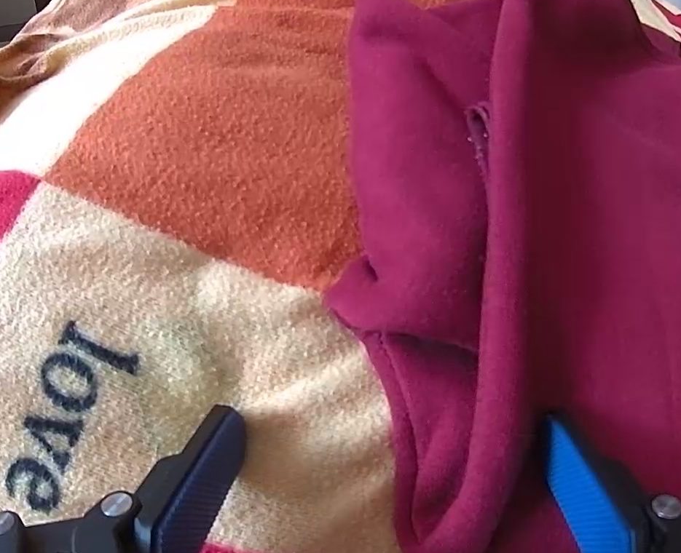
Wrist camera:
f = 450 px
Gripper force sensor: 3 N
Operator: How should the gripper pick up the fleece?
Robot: Pinch a raised fold gently and lift slowly so the cloth underneath isn't caught.
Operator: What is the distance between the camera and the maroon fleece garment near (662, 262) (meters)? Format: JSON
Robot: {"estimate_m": 0.120}
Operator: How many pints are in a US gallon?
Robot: There are 8 US pints in a US gallon.
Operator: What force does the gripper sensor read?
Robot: The gripper force sensor reads 3 N.
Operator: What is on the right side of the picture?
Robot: A magenta fleece cloth item
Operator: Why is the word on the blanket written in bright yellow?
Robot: It isn't; the lettering is dark.
